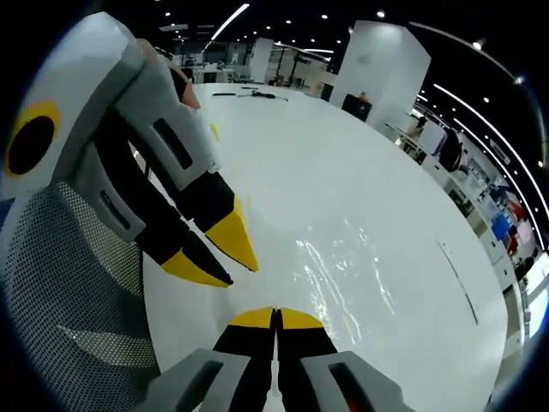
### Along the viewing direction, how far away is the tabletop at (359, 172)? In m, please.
From where the picture was taken, the tabletop at (359, 172) is about 0.432 m away.

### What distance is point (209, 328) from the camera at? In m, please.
The distance from the camera to point (209, 328) is 0.142 m.

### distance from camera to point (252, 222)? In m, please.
The camera is separated from point (252, 222) by 0.240 m.

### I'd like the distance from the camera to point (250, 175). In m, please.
Seen from the camera, point (250, 175) lies at a depth of 0.309 m.

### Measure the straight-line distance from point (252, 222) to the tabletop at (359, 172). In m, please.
As the crow flies, point (252, 222) to the tabletop at (359, 172) is 0.343 m.

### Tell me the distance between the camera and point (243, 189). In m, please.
The distance from the camera to point (243, 189) comes out to 0.281 m.

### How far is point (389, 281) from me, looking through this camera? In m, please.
The range from the camera to point (389, 281) is 0.220 m.

